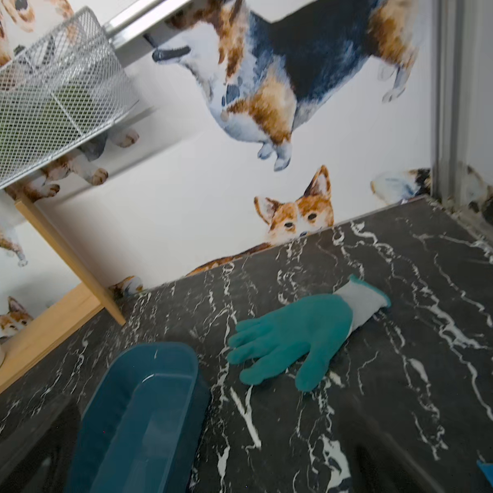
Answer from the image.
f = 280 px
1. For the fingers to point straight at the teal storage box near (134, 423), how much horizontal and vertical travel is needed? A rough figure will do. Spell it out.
eleven centimetres left, then thirty-two centimetres down
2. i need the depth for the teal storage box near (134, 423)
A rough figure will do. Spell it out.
forty-one centimetres
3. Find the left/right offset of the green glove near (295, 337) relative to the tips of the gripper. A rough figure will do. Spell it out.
twelve centimetres right
